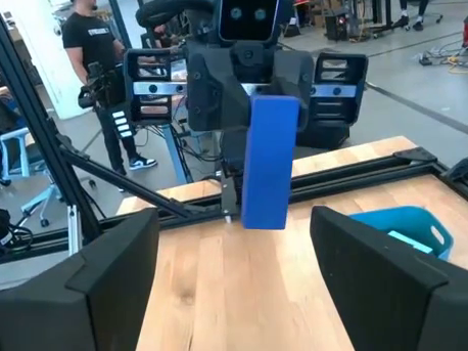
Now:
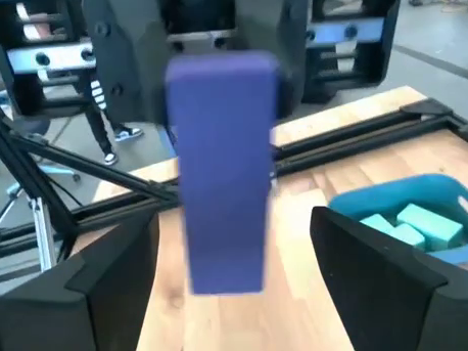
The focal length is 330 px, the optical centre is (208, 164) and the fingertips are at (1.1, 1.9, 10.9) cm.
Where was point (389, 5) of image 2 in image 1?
[359, 78]
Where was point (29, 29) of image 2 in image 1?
[142, 70]
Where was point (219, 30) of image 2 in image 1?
[259, 83]
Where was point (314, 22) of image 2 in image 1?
[315, 83]
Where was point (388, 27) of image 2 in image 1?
[359, 90]
